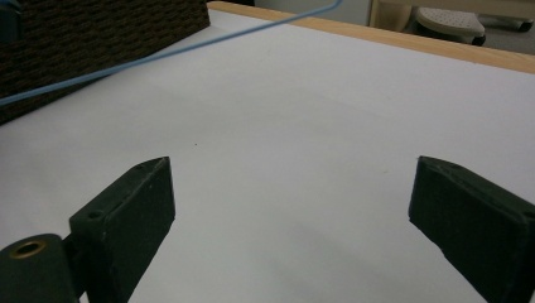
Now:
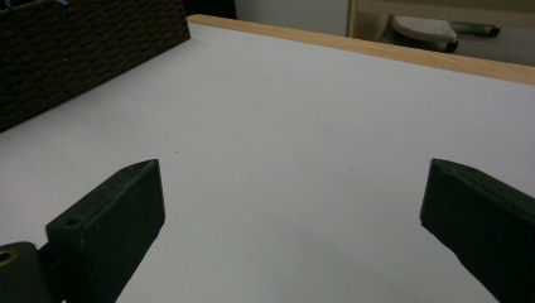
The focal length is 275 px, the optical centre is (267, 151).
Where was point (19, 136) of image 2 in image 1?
[37, 122]
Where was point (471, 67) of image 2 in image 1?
[513, 65]
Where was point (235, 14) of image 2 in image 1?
[253, 2]
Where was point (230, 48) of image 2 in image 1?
[251, 37]
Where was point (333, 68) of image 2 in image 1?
[361, 62]
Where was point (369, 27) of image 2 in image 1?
[391, 17]
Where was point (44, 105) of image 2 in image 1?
[62, 90]
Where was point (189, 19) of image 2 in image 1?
[210, 5]
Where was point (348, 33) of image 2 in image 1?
[370, 23]
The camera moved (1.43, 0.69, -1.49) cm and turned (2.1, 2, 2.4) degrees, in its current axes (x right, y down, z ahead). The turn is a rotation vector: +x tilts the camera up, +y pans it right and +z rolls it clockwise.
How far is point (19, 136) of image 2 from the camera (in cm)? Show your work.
Match in image 1: (37, 122)
Lens distortion: small
Without the rotation = (37, 122) rotated by (-2.1, -2, -2.4) degrees = (20, 142)
Parallax in y = 142 - 136 = 6 px, too small to triangulate
Estimated depth ≈ 34.5 cm
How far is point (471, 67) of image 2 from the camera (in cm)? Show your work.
Match in image 1: (513, 65)
Lens distortion: small
Without the rotation = (513, 65) rotated by (-2.1, -2, -2.4) degrees = (490, 69)
Parallax in x = 490 - 471 = 19 px
Pixels from centre = 490 - 267 = 223 px
Depth = (focal length * move right - pixels from centre * move ahead) / parallax = (275 * 1.43 - 223 * (-1.49)) / 19 = (393.25 - (-332.27)) / 19 = 725.52 / 19 = 38.2 cm
